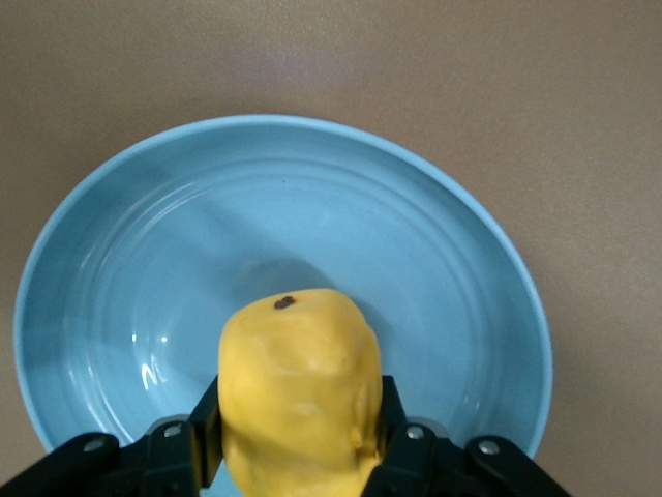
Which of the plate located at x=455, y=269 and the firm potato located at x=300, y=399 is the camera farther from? plate
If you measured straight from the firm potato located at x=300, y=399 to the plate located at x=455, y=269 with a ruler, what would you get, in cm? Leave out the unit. 7
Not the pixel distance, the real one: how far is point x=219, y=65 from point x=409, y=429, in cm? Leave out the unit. 14
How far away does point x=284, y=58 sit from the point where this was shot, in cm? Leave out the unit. 14
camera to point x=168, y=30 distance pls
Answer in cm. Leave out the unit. 14
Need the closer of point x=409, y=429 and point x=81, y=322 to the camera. point x=409, y=429
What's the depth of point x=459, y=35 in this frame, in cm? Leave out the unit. 14
